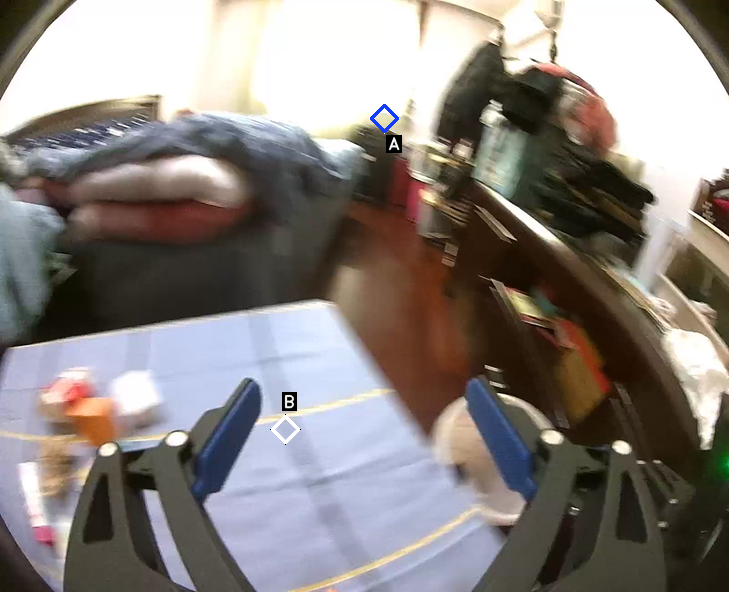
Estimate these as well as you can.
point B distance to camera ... 230 millimetres.
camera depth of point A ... 2420 millimetres.
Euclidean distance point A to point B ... 2976 millimetres.
